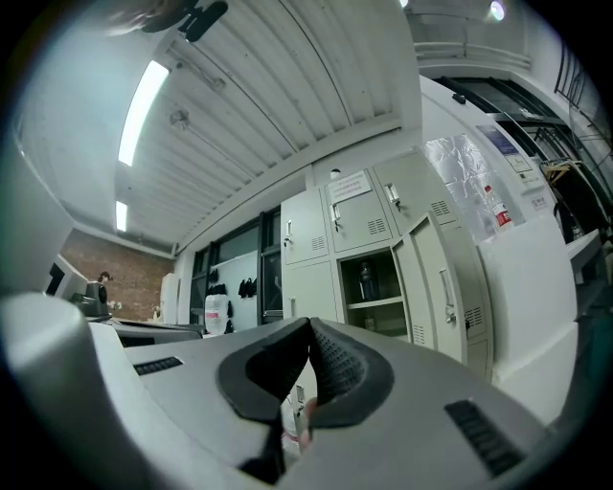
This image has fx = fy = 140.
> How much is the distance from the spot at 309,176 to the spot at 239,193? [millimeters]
approx. 1317 mm
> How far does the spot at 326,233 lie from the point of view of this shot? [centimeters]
approx. 75.2 cm
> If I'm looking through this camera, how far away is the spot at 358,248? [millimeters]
approx. 643 mm
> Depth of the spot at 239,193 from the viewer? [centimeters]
approx. 223.5 cm
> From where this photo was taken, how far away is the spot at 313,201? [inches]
approx. 34.0 in
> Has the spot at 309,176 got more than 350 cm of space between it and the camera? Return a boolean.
false
